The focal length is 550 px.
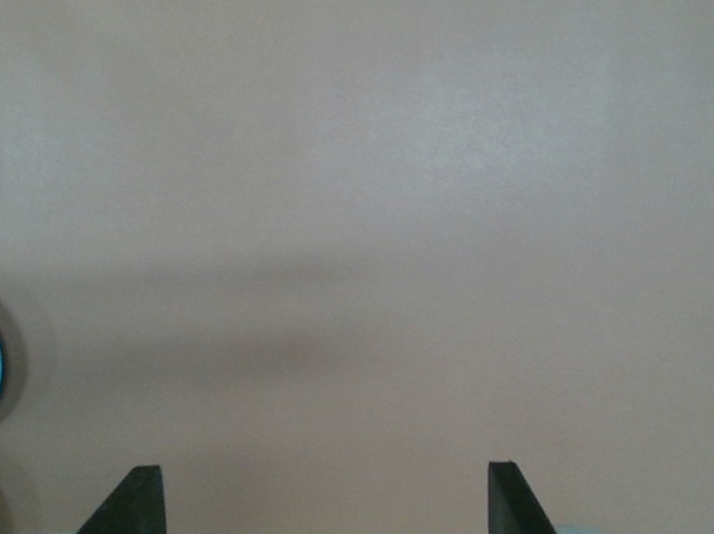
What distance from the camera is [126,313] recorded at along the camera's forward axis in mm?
637

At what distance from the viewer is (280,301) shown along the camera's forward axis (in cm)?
62.7

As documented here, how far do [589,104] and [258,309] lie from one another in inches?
16.71

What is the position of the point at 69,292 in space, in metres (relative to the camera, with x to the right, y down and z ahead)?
(-0.332, 0.030, 0.637)

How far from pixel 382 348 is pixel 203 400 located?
0.723 ft

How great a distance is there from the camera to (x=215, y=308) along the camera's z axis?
2.073ft

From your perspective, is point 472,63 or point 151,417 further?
point 151,417

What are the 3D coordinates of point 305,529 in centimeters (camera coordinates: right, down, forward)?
(-6.2, 31.8, 66.5)

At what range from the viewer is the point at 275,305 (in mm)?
628

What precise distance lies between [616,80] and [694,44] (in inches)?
3.43

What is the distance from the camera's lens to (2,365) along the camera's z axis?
25.33 inches

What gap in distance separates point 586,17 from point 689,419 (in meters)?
0.463

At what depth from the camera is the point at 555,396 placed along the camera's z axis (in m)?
0.629

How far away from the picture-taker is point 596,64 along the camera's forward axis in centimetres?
57.5

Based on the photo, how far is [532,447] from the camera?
0.638 meters

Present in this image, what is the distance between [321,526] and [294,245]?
1.121 ft

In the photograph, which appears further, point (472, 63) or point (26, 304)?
point (26, 304)

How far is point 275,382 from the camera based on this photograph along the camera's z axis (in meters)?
0.641

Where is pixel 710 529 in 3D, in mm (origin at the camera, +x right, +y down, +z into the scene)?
(420, 312, 643)

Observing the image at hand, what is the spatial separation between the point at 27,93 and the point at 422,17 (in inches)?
17.24
